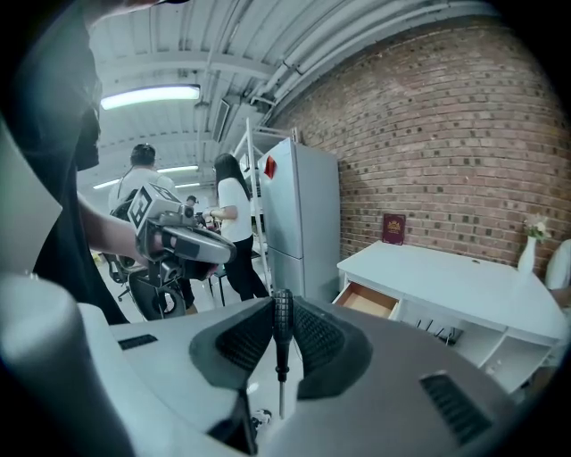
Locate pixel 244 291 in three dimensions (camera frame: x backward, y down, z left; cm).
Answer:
(-110.8, 55.4, 33.9)

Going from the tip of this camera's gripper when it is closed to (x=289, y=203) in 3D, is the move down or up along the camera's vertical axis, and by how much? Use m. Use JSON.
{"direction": "up", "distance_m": 0.228}

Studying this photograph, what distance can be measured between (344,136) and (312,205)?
792mm

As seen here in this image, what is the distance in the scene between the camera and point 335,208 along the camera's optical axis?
3.875 ft

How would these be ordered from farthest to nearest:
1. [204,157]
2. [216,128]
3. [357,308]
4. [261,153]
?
[204,157] > [216,128] > [261,153] > [357,308]

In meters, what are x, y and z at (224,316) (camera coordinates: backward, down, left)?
(-0.069, 0.052, 0.035)

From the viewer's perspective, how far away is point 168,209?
19.0 centimetres

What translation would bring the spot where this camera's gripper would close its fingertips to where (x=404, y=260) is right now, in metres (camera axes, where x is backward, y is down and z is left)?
(-0.534, 0.136, -0.729)

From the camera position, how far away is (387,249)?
82.0 centimetres

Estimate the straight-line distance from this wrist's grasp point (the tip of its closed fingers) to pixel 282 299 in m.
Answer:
0.01

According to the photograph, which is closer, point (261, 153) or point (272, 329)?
point (272, 329)

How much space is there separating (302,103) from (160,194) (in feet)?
6.52

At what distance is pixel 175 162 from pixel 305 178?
4433mm

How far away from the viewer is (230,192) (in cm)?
90.0

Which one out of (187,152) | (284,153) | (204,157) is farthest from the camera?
(204,157)

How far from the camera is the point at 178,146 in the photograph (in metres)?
2.57

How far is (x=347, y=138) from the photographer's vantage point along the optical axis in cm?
106.4

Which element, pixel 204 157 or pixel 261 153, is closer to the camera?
pixel 261 153

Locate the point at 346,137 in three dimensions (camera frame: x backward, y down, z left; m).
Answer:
(-1.064, -0.857, -0.591)

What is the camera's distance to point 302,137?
151.7cm

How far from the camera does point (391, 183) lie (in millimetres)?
855

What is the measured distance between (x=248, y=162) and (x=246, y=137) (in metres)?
0.26

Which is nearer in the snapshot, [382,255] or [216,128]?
[382,255]

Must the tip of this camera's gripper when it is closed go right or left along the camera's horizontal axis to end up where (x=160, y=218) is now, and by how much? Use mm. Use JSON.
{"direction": "left", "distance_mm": 181}

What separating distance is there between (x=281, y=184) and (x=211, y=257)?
0.90m

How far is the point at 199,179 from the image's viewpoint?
154.51 inches

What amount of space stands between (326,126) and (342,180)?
62.6 centimetres
